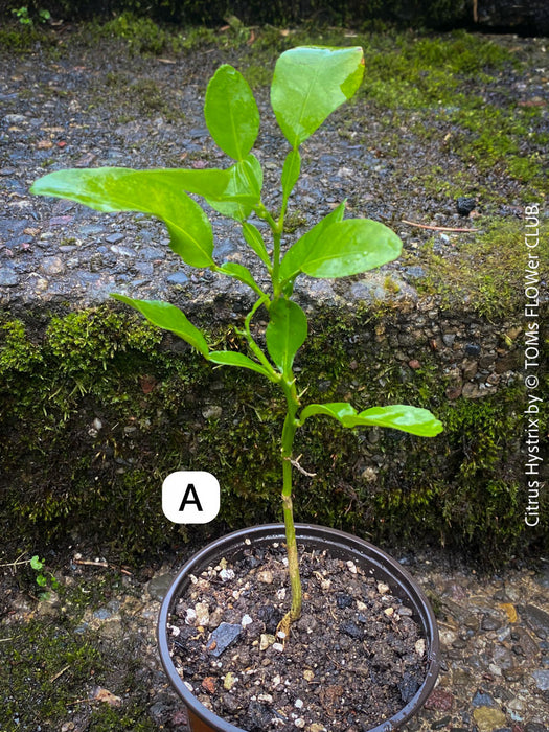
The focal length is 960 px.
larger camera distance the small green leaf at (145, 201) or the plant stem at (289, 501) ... the plant stem
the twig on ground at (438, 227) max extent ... 5.0 cm
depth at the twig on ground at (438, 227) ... 61.0 cm
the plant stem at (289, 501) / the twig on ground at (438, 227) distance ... 24.0 cm
